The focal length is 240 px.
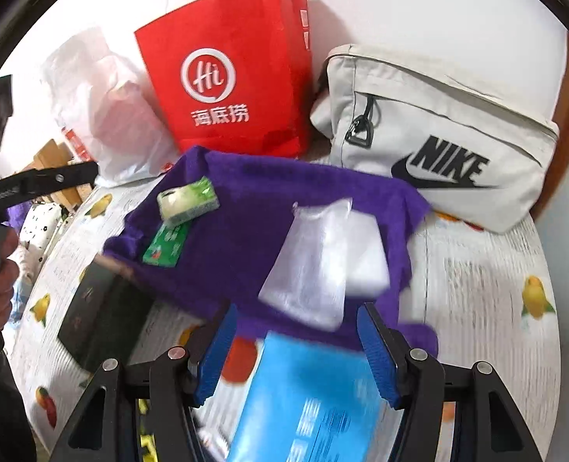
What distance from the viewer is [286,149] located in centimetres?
33.5

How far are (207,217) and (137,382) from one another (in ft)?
0.838

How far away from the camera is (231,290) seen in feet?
0.765

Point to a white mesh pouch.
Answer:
(308, 268)

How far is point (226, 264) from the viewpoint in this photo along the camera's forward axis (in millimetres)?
254

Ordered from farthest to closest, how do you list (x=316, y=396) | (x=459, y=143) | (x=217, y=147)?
(x=217, y=147)
(x=459, y=143)
(x=316, y=396)

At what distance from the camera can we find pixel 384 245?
220mm

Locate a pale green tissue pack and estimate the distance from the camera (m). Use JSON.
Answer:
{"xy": [188, 200], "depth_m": 0.284}

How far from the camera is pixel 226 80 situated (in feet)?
0.864

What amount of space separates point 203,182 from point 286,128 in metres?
0.134

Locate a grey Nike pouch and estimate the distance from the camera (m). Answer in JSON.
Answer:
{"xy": [440, 144], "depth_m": 0.207}

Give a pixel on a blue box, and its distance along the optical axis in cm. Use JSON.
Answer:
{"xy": [304, 416], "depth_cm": 11.0}

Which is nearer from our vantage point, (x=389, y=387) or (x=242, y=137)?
(x=389, y=387)

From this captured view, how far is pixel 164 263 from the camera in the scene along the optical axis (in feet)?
0.859

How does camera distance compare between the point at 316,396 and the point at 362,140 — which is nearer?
the point at 316,396

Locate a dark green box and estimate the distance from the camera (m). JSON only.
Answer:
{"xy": [102, 311], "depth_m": 0.171}

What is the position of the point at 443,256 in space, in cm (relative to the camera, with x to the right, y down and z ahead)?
(18.0, 2.7, 22.7)

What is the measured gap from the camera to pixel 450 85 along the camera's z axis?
0.578ft

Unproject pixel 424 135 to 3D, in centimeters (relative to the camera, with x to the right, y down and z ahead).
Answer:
(14.8, -10.6, 21.2)

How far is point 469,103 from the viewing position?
0.586ft

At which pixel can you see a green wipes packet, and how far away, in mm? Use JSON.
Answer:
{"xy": [164, 245], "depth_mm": 277}

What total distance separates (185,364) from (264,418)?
0.087 metres

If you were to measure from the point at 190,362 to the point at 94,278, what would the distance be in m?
0.214
